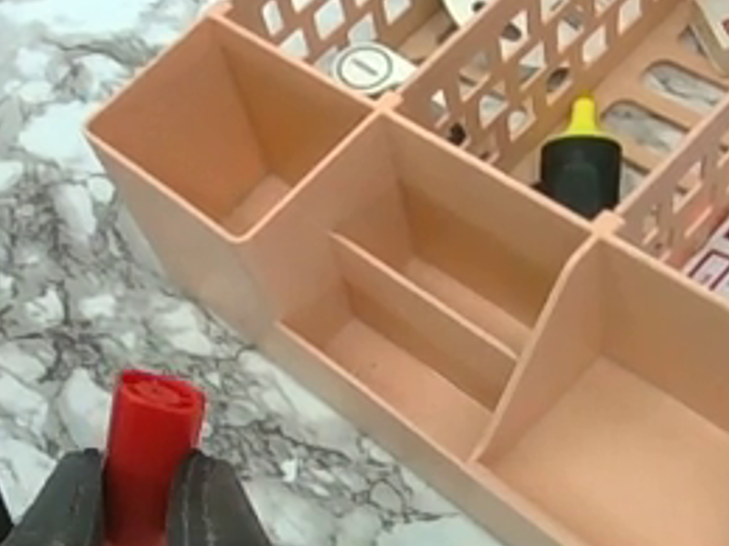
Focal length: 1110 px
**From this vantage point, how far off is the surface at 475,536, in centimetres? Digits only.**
35.7

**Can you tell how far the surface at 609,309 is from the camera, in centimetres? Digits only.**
32.9

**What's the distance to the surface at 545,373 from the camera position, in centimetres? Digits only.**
33.0

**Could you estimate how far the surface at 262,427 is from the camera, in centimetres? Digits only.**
39.1

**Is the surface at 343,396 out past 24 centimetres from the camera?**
yep

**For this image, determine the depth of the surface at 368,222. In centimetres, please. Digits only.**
37.0

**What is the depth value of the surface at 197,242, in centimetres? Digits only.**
35.8

